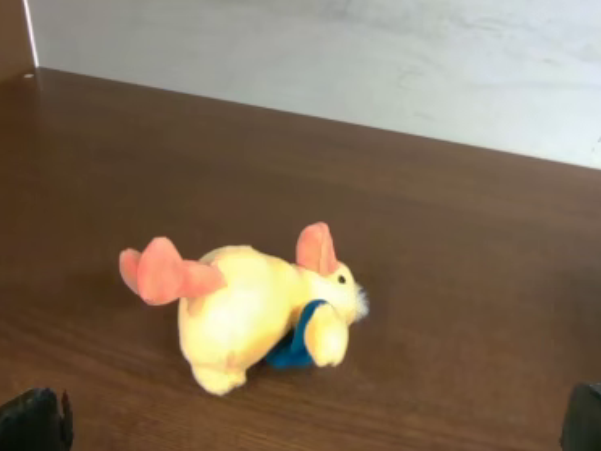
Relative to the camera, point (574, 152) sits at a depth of 57.6 centimeters.
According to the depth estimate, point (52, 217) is 42.9 centimeters from the camera.
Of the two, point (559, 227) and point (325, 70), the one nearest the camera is point (559, 227).
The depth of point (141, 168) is 50.5 centimeters.
